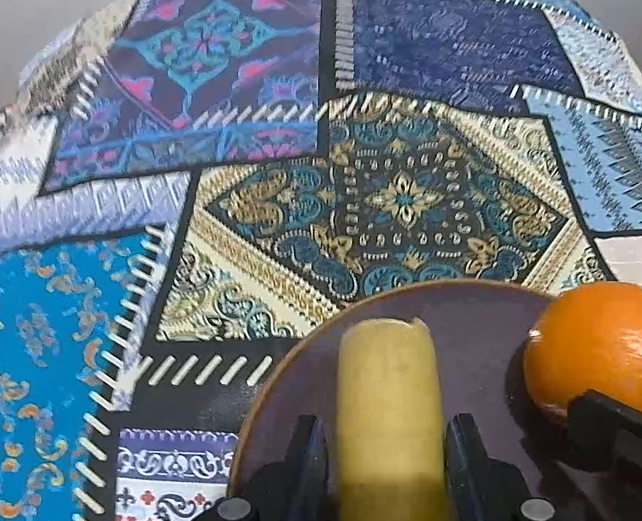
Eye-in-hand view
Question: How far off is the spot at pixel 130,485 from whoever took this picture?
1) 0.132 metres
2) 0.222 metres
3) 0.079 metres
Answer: 1)

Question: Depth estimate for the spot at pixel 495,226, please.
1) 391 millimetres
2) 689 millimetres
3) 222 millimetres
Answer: 3)

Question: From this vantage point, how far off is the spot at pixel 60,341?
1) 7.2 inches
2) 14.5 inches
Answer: 1)

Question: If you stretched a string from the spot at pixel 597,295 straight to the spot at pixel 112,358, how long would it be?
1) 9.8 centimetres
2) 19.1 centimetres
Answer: 2)

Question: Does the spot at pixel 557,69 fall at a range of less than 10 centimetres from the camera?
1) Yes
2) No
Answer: 2)

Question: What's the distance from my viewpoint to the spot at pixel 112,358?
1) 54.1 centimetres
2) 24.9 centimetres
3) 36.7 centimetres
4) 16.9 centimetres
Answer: 4)

